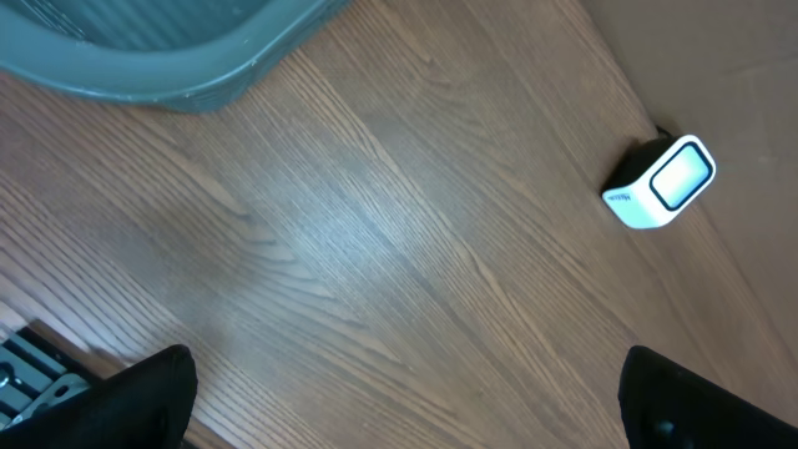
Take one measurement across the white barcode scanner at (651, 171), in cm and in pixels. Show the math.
True size ≈ 10.7 cm
Opposite edges: (632, 151), (684, 206)
Apparent size = √((684 - 632)² + (206 - 151)²) = 76 px
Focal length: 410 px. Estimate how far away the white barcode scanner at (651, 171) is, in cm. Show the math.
Depth = focal length × true size / apparent size = 410 × 10.7 / 76 = 57.7 cm
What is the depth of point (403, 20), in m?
0.479
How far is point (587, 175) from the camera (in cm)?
59.3
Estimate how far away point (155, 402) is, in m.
0.078
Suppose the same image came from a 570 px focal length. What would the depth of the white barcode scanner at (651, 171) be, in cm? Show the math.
Depth = focal length × true size / apparent size = 570 × 10.7 / 76 = 80.2 cm
